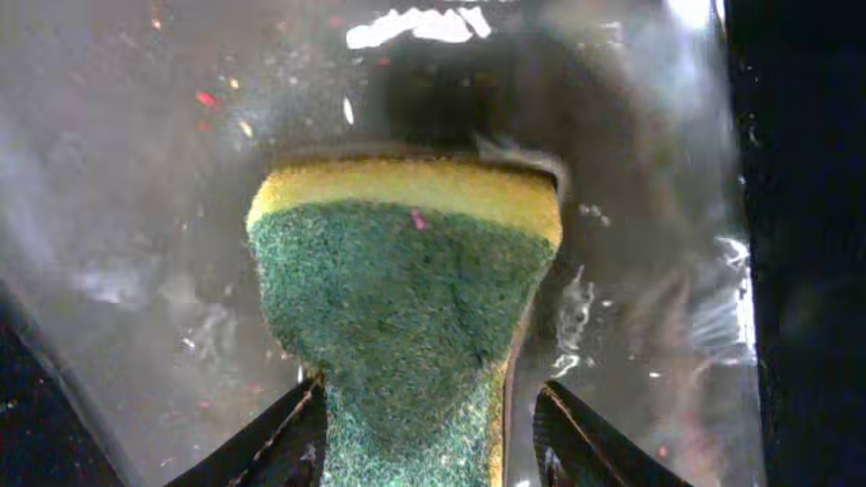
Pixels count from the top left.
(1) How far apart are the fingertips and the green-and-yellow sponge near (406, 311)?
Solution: Distance is 2.2 centimetres.
